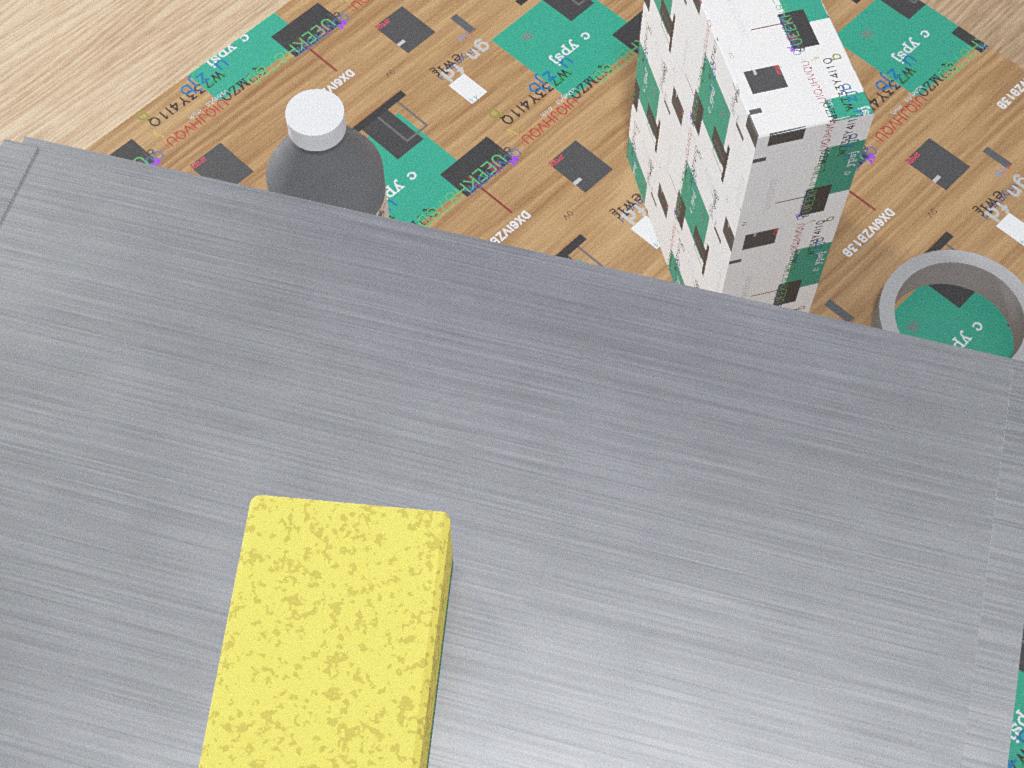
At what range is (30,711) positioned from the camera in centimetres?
48.1

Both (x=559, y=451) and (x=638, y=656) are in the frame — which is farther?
(x=559, y=451)

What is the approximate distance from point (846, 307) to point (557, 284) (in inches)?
16.85

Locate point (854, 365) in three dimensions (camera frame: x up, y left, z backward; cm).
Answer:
(0.6, -11.9, -54.1)

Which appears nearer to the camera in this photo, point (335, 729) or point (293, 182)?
point (335, 729)

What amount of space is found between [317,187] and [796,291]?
0.887 feet

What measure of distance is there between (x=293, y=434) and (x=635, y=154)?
49.4cm

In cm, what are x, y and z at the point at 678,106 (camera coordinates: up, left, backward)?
(15.1, -9.1, -84.9)

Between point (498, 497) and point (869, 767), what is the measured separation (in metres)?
0.144

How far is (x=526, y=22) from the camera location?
104.7cm

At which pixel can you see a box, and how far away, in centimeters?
[745,142], 74.8 centimeters

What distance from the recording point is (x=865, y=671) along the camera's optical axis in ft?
1.601

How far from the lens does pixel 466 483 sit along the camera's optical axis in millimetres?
518

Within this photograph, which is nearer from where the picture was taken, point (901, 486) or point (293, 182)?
point (901, 486)

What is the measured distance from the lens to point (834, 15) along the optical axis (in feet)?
3.449

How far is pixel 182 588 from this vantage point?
19.69 inches

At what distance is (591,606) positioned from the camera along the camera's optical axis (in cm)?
49.8

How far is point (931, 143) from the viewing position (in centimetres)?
100.0
